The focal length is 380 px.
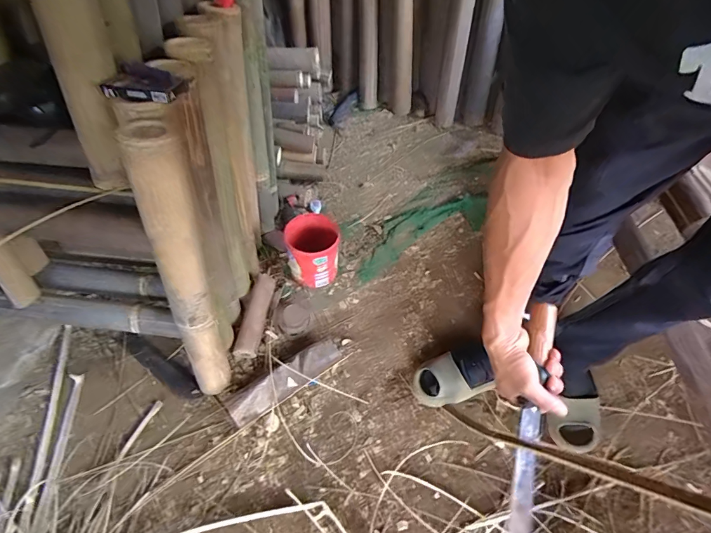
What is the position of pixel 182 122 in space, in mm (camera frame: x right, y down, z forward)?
(-265, -220, 578)

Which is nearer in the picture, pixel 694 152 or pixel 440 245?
pixel 694 152

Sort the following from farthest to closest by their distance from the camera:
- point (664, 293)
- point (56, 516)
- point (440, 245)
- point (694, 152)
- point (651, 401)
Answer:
point (440, 245) → point (651, 401) → point (56, 516) → point (664, 293) → point (694, 152)

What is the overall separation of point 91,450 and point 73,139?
0.640 meters

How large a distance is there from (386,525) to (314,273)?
0.586m

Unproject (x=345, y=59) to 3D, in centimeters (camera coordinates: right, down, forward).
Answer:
(-4.3, -85.1, 155.5)

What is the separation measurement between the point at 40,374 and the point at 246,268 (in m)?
0.538

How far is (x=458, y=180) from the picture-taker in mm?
1302

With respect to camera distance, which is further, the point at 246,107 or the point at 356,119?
the point at 356,119

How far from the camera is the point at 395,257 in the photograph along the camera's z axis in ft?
3.643

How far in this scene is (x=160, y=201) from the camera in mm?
537

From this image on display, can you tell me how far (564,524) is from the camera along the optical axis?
0.735 meters

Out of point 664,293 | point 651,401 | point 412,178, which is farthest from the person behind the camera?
point 412,178

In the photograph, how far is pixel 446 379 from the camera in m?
0.868

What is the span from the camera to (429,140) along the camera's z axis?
1.440 meters

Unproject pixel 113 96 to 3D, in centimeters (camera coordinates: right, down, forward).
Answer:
(-33.1, -23.3, 51.8)

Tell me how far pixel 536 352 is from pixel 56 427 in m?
0.976

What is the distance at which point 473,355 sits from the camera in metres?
0.939

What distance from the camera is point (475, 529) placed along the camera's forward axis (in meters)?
0.733

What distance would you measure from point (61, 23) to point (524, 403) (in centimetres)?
92.8

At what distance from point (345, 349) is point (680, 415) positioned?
77.8 centimetres

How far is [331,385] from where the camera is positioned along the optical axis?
90.3cm
